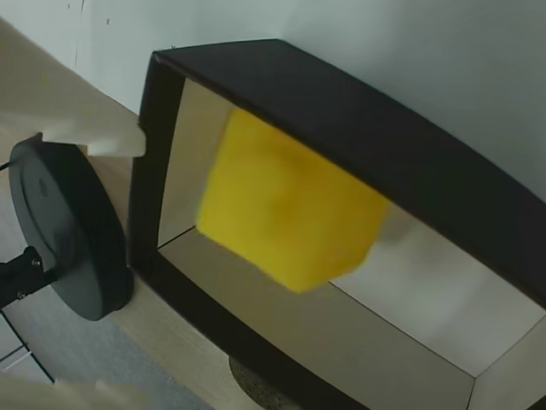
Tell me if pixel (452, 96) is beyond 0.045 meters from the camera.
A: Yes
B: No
A

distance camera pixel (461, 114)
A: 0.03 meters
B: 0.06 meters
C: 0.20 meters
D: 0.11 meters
D

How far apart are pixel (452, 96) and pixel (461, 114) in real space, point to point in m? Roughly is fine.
0.01 meters

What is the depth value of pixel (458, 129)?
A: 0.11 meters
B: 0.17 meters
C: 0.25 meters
A

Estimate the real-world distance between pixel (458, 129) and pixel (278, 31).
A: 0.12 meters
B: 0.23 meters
A

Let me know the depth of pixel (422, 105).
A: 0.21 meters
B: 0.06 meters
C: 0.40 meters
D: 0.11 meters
D

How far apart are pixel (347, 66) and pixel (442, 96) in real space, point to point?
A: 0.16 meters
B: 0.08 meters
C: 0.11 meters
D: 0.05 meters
D

